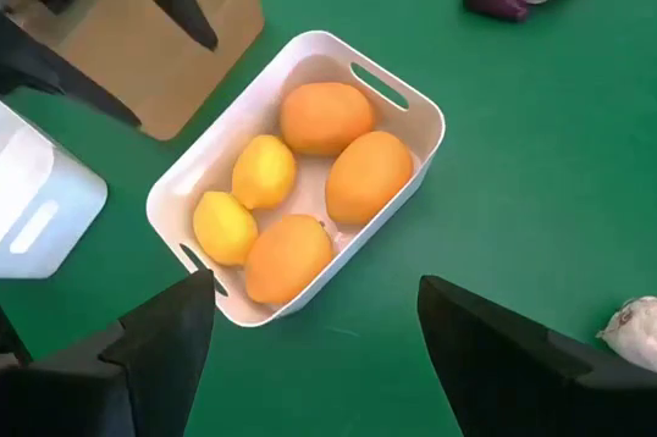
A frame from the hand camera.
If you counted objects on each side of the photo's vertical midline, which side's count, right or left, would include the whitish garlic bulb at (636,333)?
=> Right
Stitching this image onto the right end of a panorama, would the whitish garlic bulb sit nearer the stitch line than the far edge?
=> No
